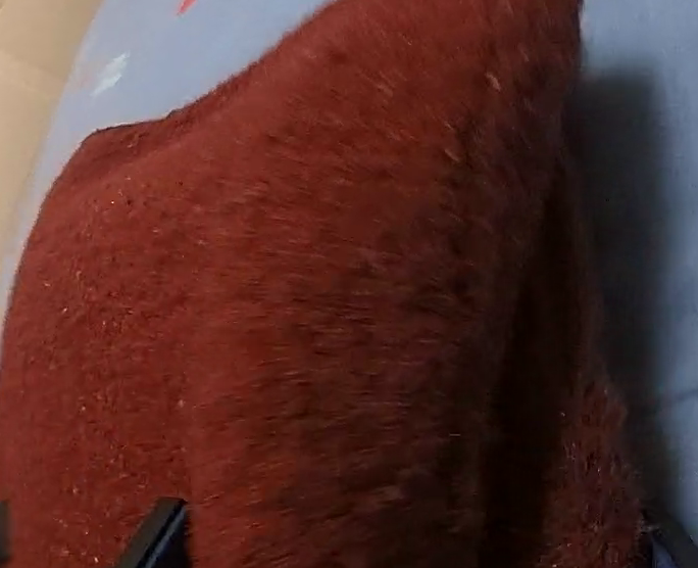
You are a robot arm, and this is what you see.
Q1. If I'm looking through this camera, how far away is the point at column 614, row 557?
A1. 9.0 centimetres.

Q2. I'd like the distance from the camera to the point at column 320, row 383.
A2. 9.6 centimetres.

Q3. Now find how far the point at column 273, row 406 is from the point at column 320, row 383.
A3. 0.8 centimetres.

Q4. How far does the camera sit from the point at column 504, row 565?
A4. 9.7 centimetres.

